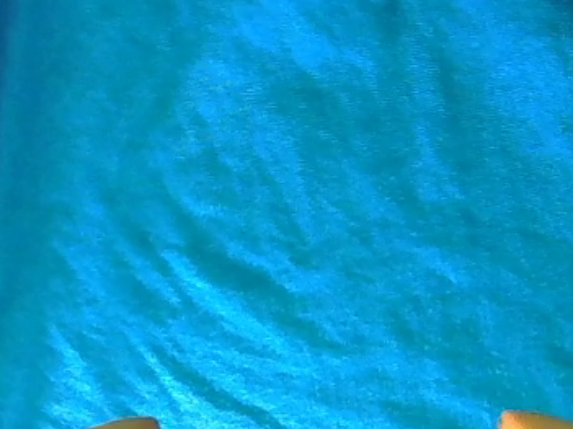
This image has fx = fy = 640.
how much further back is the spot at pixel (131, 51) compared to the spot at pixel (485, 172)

Approximately 44 millimeters.

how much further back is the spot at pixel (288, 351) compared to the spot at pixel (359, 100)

Approximately 44 millimeters.

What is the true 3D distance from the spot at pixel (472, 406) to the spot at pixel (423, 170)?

Approximately 61 millimeters.

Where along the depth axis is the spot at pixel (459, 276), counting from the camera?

Approximately 143 millimeters.

